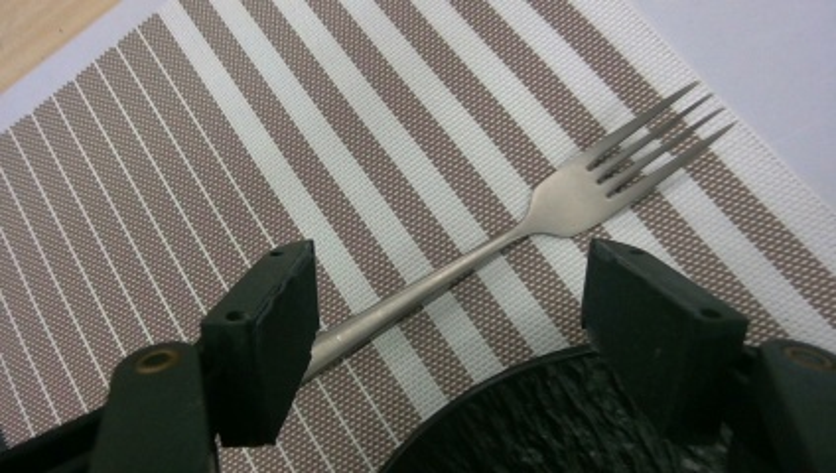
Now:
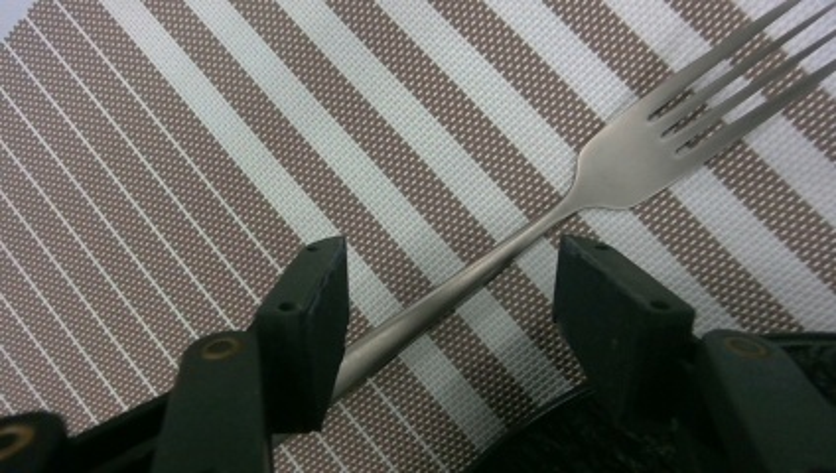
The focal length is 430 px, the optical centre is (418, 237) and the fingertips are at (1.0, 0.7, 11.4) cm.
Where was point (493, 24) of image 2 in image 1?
[476, 88]
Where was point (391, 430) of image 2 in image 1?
[358, 407]
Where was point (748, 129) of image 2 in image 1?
[660, 179]
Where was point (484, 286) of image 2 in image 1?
[449, 290]
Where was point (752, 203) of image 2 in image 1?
[666, 242]
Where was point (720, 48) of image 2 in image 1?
[640, 118]
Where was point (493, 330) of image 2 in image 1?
[453, 327]
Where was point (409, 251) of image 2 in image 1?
[391, 255]
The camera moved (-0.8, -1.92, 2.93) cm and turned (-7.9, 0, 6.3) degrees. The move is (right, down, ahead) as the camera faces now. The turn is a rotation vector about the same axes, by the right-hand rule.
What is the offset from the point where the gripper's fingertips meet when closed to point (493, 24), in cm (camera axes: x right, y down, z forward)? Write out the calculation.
Same point in image 1: (476, 88)
Lens distortion: small
Without the rotation = (476, 88) rotated by (7.9, 0, -6.3) degrees = (458, 12)
Parallax in x = 458 - 493 = -35 px
Pixels from centre = 458 - 418 = 40 px
Depth = (focal length * move right - pixels from centre * move ahead) / parallax = (430 * (-0.8) - 40 * 2.93) / (-35) = (-344 - 117.2) / (-35) = -461.2 / (-35) = 13.2 cm
Right of the camera = (x - centre x) * depth / focal length = (493 - 418) * 13.2 / 430 = 2.3 cm
Down from the camera = (y - centre y) * depth / focal length = (24 - 237) * 13.2 / 430 = -6.5 cm
Offset = (right, down, depth) - fingertips = (2.3, -6.5, 13.2) - (1.0, 0.7, 11.4) = (1.3, -7.2, 1.8) cm
Between the fingers? no
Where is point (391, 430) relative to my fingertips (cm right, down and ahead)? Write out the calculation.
Same point in image 1: (358, 407)
Lens distortion: small
Without the rotation = (358, 407) rotated by (7.9, 0, -6.3) degrees = (376, 347)
Parallax in y = 347 - 430 = -83 px
Pixels from centre = 347 - 237 = 110 px
Depth = (focal length * move down - pixels from centre * move ahead) / parallax = (430 * (-1.92) - 110 * 2.93) / (-83) = (-825.6 - 322.3) / (-83) = -1147.9 / (-83) = 13.8 cm
Right of the camera = (x - centre x) * depth / focal length = (391 - 418) * 13.8 / 430 = -0.9 cm
Down from the camera = (y - centre y) * depth / focal length = (430 - 237) * 13.8 / 430 = 6.2 cm
Offset = (right, down, depth) - fingertips = (-0.9, 6.2, 13.8) - (1.0, 0.7, 11.4) = (-1.9, 5.5, 2.4) cm
Between the fingers? no
